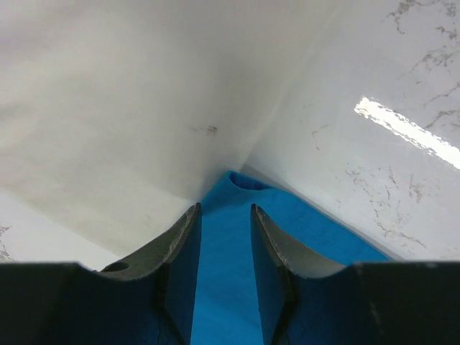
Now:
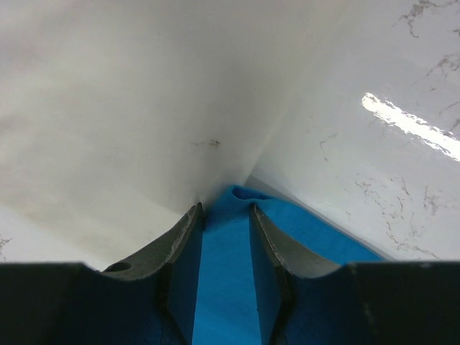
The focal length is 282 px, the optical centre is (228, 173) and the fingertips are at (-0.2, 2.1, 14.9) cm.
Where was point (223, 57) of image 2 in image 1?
[222, 49]
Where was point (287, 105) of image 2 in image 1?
[281, 96]
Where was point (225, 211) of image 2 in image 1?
[221, 196]
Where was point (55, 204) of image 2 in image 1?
[56, 189]
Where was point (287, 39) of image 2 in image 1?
[281, 35]
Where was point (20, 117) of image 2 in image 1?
[23, 105]
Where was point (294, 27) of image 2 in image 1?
[288, 23]
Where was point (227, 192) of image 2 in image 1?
[224, 178]
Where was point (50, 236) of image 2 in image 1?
[50, 223]
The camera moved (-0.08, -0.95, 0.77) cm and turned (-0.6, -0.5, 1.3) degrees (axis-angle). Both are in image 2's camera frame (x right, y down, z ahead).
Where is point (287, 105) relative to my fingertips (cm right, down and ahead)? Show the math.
In image 1: (281, 96)
Lens distortion: small
Without the rotation = (281, 96) rotated by (0.6, 0.5, -1.3) degrees = (282, 91)
Parallax in y = 91 - 105 = -14 px
Pixels from centre = 91 - 173 = -82 px
Depth = (focal length * move down - pixels from centre * move ahead) / parallax = (282 * (-0.95) - (-82) * 0.77) / (-14) = (-267.9 - (-63.14)) / (-14) = -204.76 / (-14) = 14.6 cm
Right of the camera = (x - centre x) * depth / focal length = (287 - 228) * 14.6 / 282 = 3.1 cm
Down from the camera = (y - centre y) * depth / focal length = (105 - 173) * 14.6 / 282 = -3.5 cm
From the fingertips = (right, down, depth) - fingertips = (3.1, -3.5, 14.6) - (-0.2, 2.1, 14.9) = (3.3, -5.6, -0.3) cm
Would closing now pinch that exact spot? no
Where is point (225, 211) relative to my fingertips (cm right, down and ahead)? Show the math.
In image 1: (221, 196)
Lens distortion: small
Without the rotation = (221, 196) rotated by (0.6, 0.5, -1.3) degrees = (224, 193)
Parallax in y = 193 - 211 = -18 px
Pixels from centre = 193 - 173 = 20 px
Depth = (focal length * move down - pixels from centre * move ahead) / parallax = (282 * (-0.95) - 20 * 0.77) / (-18) = (-267.9 - 15.4) / (-18) = -283.3 / (-18) = 15.7 cm
Right of the camera = (x - centre x) * depth / focal length = (225 - 228) * 15.7 / 282 = -0.2 cm
Down from the camera = (y - centre y) * depth / focal length = (211 - 173) * 15.7 / 282 = 2.1 cm
From the fingertips = (right, down, depth) - fingertips = (-0.2, 2.1, 15.7) - (-0.2, 2.1, 14.9) = (0.0, 0.0, 0.8) cm
Would closing now pinch that exact spot? yes
